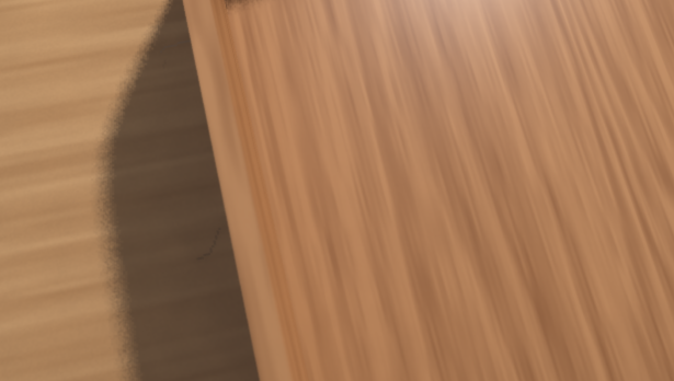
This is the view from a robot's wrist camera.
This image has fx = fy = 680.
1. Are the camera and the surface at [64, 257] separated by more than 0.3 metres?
Nope.
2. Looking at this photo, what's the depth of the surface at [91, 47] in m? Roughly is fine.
0.18
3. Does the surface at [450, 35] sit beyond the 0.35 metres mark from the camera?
Nope.
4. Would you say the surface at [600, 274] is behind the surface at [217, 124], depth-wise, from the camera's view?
Yep.
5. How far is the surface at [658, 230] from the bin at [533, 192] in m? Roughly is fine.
0.03
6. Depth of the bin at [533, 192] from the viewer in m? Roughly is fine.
0.17
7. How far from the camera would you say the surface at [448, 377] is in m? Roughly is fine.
0.16
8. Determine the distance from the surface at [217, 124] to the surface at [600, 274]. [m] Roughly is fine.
0.10
